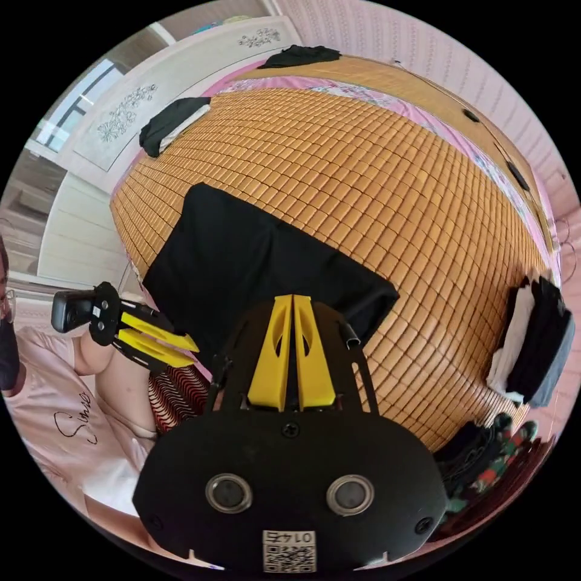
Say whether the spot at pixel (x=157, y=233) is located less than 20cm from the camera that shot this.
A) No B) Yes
A)
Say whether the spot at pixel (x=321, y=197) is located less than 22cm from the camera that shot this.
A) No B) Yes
A)
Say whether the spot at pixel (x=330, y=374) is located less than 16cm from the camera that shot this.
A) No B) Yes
B)
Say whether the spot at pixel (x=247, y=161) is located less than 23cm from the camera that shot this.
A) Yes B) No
B)
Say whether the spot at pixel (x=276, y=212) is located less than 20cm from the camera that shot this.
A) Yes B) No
B)
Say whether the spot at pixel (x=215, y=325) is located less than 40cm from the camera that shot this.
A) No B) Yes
B)
